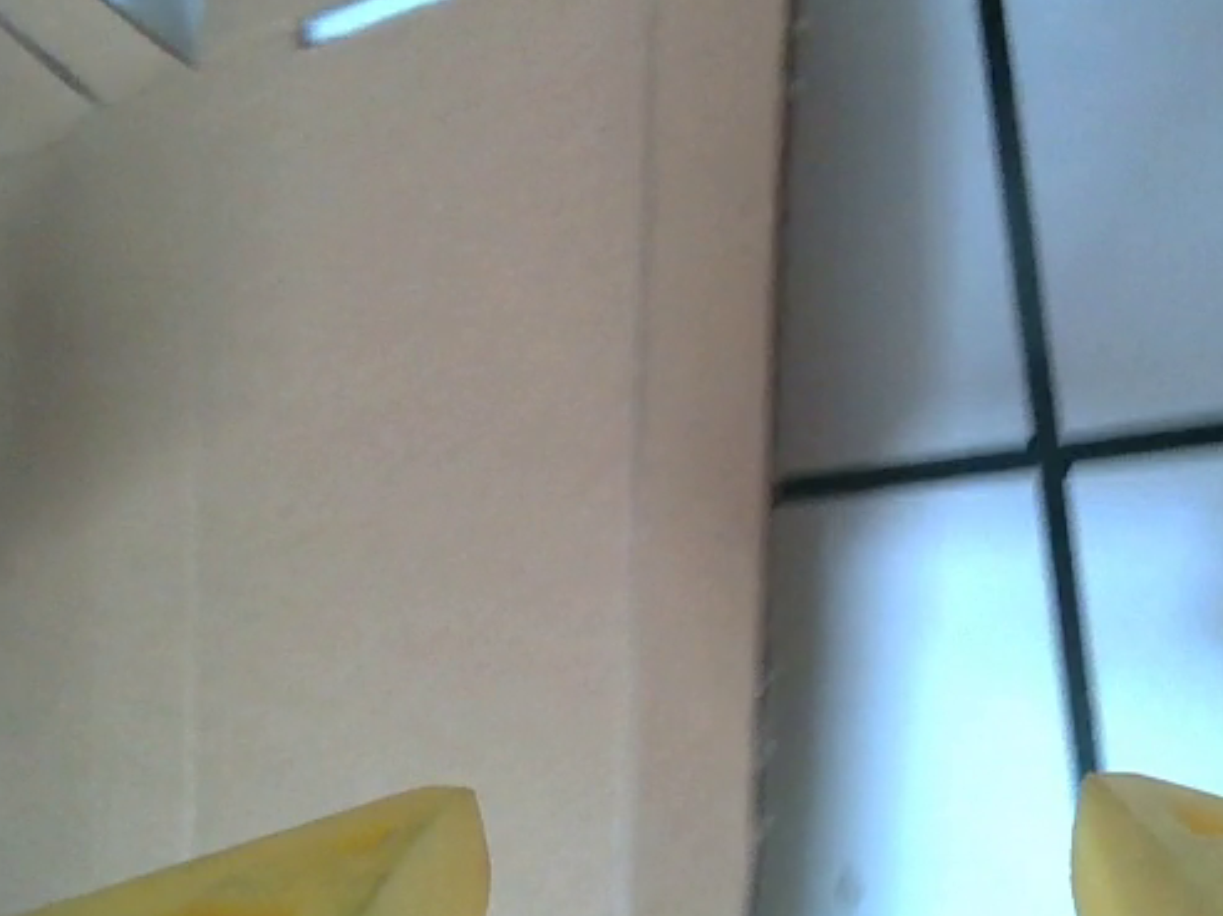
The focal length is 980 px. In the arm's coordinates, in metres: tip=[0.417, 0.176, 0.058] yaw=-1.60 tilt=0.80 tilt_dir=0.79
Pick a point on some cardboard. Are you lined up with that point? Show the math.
Cardboard: pixel (365, 487)
Going straight down, the gripper lands at: (978, 742)
Offset right in the picture: about -0.139 m
Offset up in the picture: about 0.038 m
Picture right, in the arm's axes = (cos(yaw), sin(yaw)) = (cos(-1.60), sin(-1.60)) = (-0.029, -1.000)
Picture up, in the arm's axes = (-sin(yaw), cos(yaw)) = (1.000, -0.029)
Move = offset right * picture right + offset up * picture up = -0.139 * (-0.029, -1.000) + 0.038 * (1.000, -0.029) = (0.042, 0.138) m
New position = tip + move = (0.417, 0.176) + (0.042, 0.138) = (0.459, 0.314) m
Distance to move = sqrt(0.042^2 + 0.138^2) = 0.144 m
Lined up (within 0.02 m)? 0.144 >= 0.02, so no
